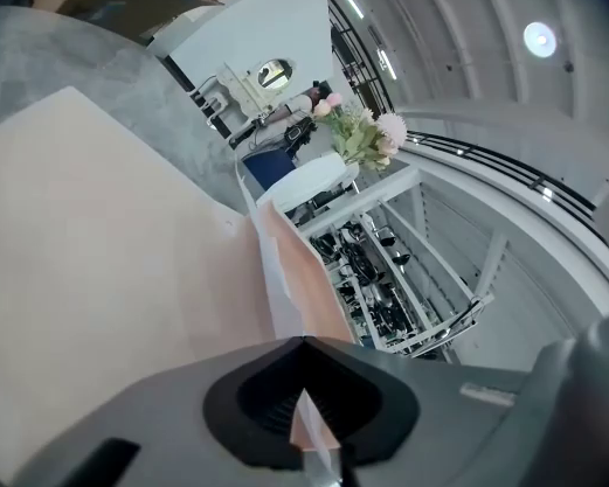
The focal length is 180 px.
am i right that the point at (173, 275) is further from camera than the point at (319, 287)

No.

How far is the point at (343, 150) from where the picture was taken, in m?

0.3

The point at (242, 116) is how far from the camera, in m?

2.4

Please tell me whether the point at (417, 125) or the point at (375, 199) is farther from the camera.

point at (417, 125)

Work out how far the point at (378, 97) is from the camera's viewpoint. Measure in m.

3.8

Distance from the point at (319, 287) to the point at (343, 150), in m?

0.3

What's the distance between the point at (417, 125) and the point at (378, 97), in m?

1.7

